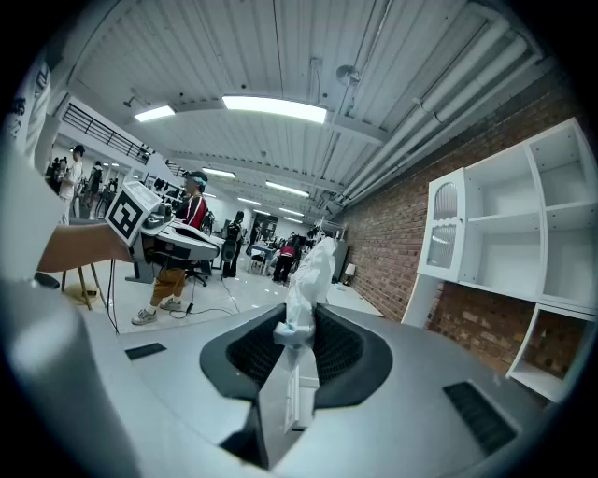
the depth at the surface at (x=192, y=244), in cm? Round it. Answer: 20
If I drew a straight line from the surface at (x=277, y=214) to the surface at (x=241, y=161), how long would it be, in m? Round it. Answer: 2.04
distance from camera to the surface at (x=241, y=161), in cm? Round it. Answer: 333
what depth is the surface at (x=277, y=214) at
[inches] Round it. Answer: 188
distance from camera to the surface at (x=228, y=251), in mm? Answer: 2798
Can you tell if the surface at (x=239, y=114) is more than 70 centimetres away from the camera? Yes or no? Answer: yes
